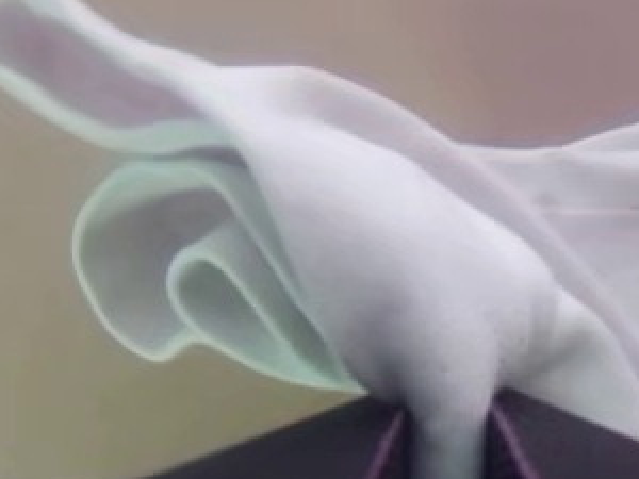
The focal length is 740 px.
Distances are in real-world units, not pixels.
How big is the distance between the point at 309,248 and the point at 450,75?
0.616ft

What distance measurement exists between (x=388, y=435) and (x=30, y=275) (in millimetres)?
205

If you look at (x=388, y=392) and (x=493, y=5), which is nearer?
(x=388, y=392)

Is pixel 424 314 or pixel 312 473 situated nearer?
pixel 312 473

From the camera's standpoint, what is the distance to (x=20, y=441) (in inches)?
9.69

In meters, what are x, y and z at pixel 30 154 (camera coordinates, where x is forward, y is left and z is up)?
(0.258, 0.108, 0.030)

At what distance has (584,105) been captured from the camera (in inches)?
10.96

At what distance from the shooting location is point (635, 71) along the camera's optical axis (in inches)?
11.11

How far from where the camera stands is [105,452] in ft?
0.81

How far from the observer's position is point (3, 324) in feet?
0.82

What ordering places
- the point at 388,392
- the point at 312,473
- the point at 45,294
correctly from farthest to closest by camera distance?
the point at 45,294
the point at 388,392
the point at 312,473

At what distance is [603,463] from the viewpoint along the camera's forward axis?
0.07 m

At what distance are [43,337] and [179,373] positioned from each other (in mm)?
52

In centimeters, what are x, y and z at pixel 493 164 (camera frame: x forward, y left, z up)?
(26.9, -6.5, 2.8)

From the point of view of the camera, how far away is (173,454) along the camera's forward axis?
0.822 feet

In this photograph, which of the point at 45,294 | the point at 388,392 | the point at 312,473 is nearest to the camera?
the point at 312,473

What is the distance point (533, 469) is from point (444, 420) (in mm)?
29

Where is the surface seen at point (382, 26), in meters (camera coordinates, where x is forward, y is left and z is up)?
(0.274, -0.023, 0.082)

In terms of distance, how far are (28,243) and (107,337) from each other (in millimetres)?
45

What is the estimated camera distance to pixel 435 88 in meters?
0.27

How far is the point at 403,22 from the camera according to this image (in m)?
0.28

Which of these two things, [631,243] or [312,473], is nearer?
[312,473]

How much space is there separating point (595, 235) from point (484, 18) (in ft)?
0.32
